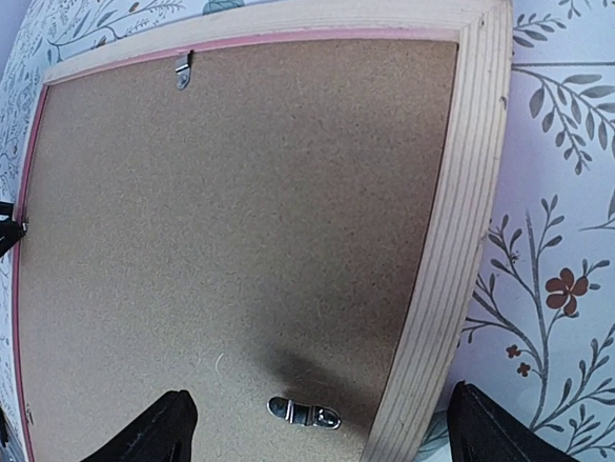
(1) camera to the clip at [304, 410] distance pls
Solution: Roughly 10.5 centimeters.
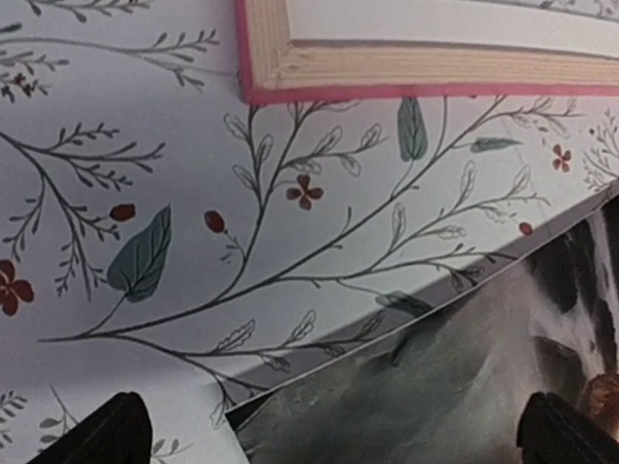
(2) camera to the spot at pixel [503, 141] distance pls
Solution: Roughly 19.0 centimeters.
